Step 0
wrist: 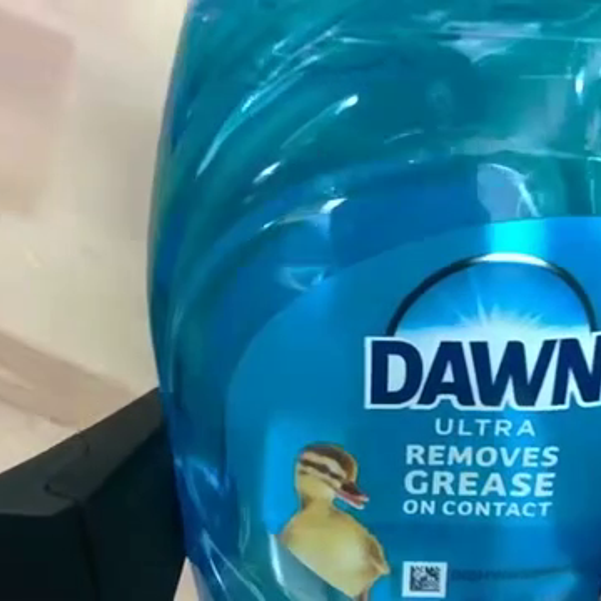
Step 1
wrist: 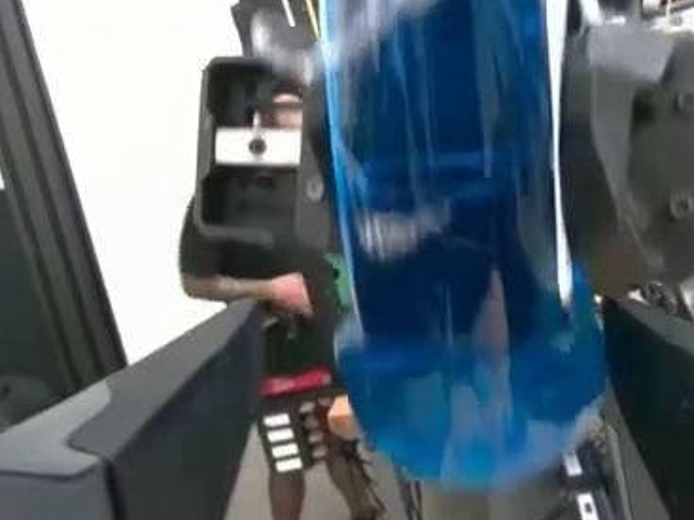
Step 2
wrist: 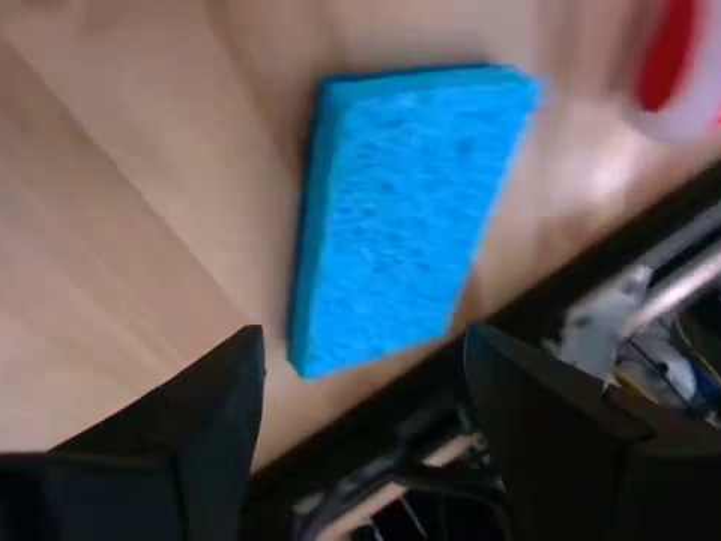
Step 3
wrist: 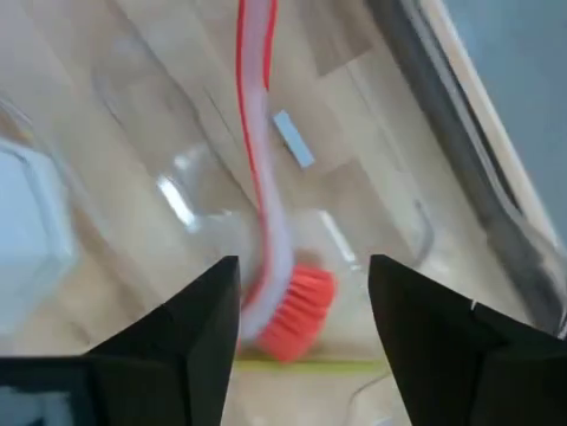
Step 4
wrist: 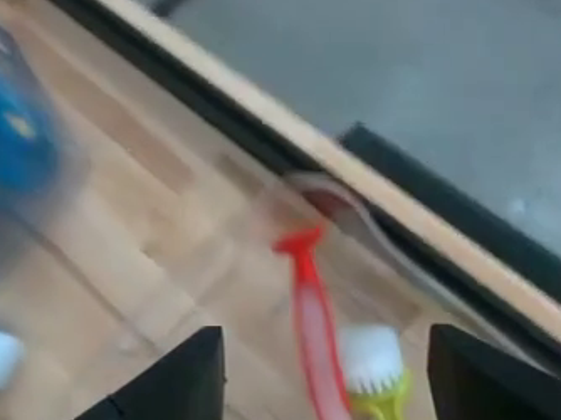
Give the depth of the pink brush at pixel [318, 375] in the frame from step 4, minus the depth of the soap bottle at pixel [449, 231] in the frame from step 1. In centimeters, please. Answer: 18.3
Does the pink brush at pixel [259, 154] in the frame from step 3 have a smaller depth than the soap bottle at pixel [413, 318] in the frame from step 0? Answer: No
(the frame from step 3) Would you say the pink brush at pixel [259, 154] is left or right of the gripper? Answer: left
